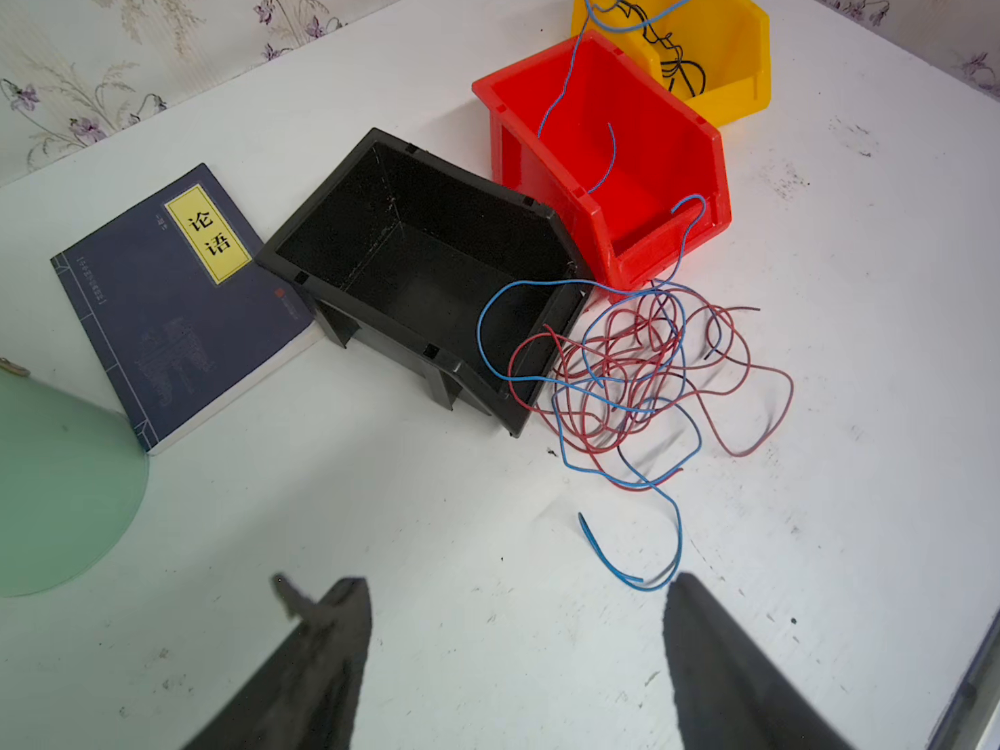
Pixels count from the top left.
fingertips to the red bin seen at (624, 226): 32.8 centimetres
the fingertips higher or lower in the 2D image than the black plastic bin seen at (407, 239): Lower
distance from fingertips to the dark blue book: 32.8 centimetres
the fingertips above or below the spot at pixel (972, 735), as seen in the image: Above
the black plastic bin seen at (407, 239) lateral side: Left
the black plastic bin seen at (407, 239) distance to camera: 36.4 centimetres
